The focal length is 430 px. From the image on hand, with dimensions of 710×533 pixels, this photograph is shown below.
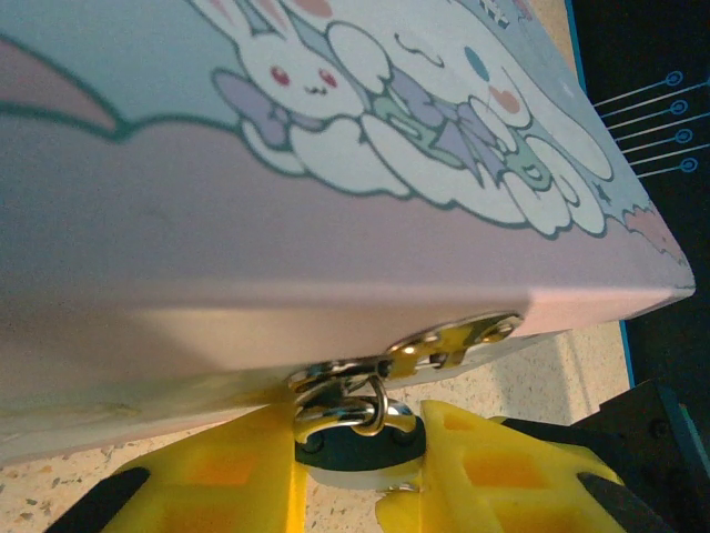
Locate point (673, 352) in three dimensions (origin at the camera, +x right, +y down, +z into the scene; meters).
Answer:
(0.416, 0.113, 0.557)

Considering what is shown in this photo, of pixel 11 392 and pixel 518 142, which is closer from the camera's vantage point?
pixel 11 392

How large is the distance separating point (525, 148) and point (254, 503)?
0.077 m

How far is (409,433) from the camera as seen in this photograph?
0.082 meters

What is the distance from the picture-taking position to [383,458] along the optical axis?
79 millimetres

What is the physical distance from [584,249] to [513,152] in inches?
0.87

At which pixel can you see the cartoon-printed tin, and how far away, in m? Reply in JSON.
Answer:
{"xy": [334, 222], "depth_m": 0.047}

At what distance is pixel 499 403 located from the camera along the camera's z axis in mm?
290

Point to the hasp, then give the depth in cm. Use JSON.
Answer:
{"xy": [455, 339], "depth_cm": 7.1}

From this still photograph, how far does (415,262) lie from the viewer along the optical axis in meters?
0.051

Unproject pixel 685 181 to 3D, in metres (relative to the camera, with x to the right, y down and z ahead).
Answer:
(0.416, -0.106, 0.538)

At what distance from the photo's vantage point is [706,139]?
0.521m

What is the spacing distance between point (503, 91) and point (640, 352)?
628 mm

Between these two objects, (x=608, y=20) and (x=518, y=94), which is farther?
(x=608, y=20)

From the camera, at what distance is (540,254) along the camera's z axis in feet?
0.227

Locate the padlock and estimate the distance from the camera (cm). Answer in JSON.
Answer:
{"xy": [361, 445], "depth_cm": 8.0}

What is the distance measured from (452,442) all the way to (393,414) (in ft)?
0.041

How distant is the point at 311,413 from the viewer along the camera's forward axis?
74 mm

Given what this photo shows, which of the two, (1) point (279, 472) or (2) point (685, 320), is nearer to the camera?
(1) point (279, 472)

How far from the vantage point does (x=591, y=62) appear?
0.600 metres
